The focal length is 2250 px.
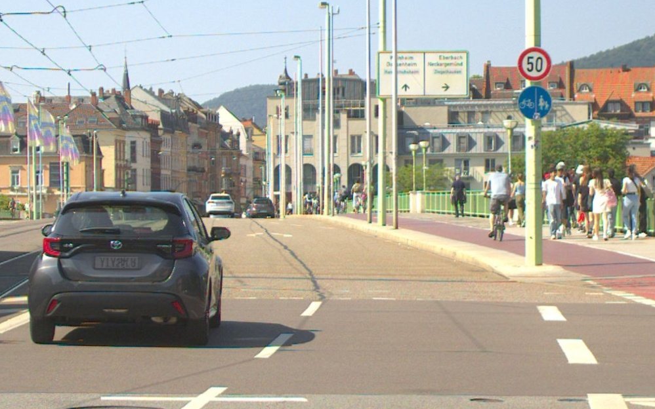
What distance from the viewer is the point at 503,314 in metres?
26.9

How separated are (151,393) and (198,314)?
434 centimetres

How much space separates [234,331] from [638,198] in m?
28.7

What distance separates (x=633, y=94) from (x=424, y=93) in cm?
3626

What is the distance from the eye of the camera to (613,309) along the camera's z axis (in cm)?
2811

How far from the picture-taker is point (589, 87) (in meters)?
38.6

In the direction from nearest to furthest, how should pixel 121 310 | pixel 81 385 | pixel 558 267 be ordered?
1. pixel 81 385
2. pixel 121 310
3. pixel 558 267

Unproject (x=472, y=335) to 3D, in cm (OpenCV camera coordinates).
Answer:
(149, 135, 2320)

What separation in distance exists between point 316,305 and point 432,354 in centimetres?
754

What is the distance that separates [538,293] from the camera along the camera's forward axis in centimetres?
3139

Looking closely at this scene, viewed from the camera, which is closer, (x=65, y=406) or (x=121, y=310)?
(x=65, y=406)

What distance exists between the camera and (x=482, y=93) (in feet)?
245

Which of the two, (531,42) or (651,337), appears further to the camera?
(531,42)

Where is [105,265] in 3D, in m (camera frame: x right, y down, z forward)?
(-2.03, 0.56, 20.54)

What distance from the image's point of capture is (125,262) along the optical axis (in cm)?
2098

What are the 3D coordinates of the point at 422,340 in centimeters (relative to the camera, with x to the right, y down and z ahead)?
(95, 135, 2240)

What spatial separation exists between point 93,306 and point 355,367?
288 cm

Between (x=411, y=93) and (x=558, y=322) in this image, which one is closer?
(x=558, y=322)

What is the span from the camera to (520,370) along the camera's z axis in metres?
19.2

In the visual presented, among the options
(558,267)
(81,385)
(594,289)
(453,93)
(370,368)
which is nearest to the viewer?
(81,385)

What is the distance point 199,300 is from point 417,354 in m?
2.08

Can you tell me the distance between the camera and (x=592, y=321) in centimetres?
2548

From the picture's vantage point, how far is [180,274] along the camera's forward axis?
20.8 m
